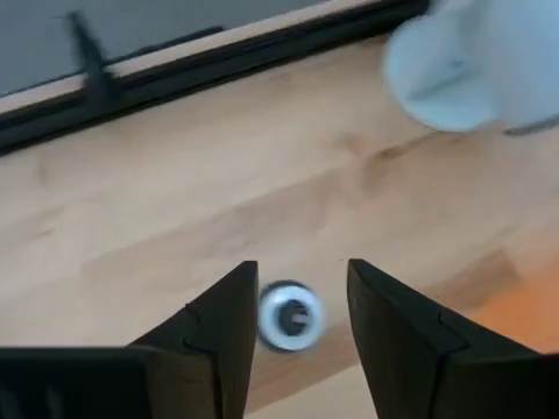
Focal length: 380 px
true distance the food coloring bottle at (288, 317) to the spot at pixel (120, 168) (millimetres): 176
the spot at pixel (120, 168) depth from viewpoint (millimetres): 268
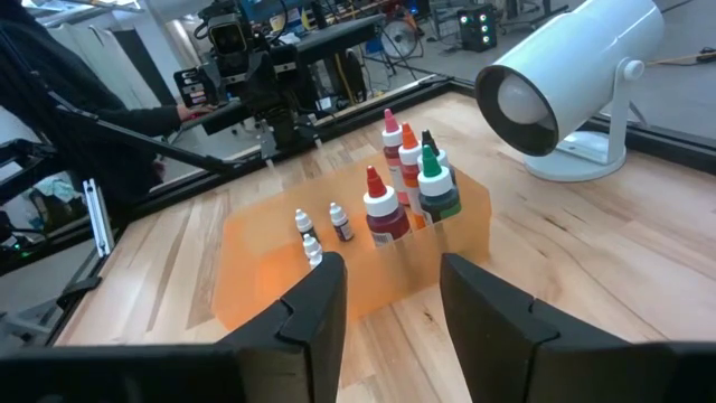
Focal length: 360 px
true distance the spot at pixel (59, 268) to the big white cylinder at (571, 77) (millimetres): 834
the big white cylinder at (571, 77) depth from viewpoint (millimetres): 323
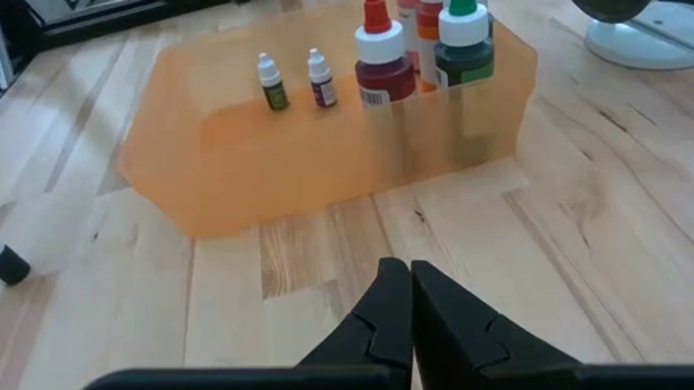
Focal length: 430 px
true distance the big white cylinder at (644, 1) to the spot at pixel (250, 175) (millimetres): 277
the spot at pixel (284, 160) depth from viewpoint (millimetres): 250
